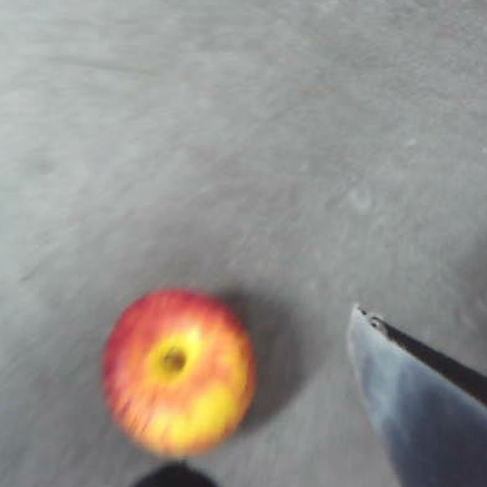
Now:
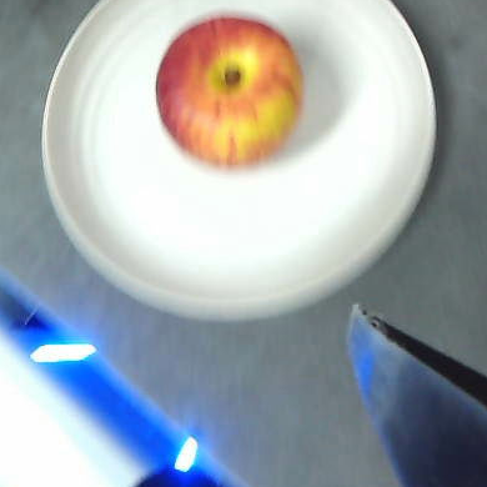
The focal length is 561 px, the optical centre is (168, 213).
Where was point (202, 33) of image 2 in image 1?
moved
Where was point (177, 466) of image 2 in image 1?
out of view
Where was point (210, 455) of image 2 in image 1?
out of view
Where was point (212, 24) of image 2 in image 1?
moved
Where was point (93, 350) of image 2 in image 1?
out of view
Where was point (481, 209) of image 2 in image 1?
out of view
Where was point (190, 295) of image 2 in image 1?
out of view
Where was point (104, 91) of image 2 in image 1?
out of view
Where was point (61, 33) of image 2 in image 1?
out of view
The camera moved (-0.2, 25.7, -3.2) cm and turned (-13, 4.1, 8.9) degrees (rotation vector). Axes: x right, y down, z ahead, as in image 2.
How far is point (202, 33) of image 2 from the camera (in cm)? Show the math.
In image 1: it moved, so can't triangulate
Depth: about 24.8 cm
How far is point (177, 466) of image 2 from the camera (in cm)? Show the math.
In image 1: out of view, so can't triangulate
Depth: about 30.0 cm
